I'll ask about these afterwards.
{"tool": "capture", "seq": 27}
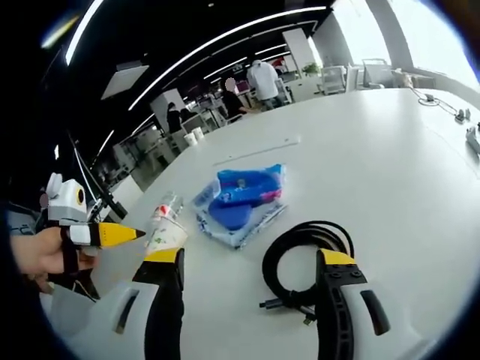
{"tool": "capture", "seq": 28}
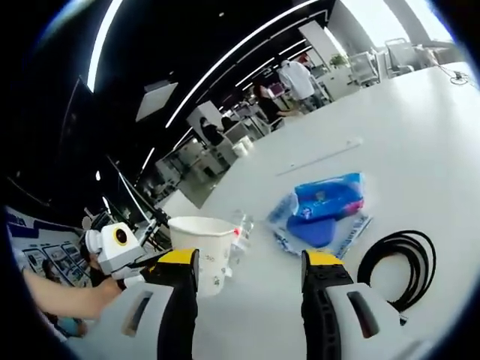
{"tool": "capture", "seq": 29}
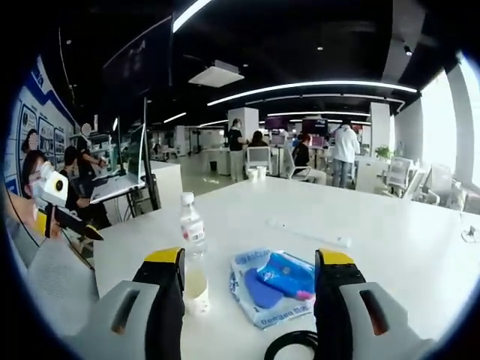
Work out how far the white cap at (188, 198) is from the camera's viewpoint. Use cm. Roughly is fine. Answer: roughly 34 cm
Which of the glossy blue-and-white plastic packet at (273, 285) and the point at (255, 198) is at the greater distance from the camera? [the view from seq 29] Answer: the point at (255, 198)
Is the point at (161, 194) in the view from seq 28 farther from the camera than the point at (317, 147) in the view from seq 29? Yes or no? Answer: yes
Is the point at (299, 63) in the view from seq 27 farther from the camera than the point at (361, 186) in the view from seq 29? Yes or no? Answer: yes
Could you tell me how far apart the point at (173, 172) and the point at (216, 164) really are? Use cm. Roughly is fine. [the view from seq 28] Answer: roughly 181 cm
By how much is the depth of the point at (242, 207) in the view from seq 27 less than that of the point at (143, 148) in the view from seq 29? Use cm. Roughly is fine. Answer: 35 cm
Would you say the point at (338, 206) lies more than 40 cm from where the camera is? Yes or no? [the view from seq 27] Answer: no
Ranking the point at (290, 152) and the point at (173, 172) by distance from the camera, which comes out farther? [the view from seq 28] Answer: the point at (173, 172)
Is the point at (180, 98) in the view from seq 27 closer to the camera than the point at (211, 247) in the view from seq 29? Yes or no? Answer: no
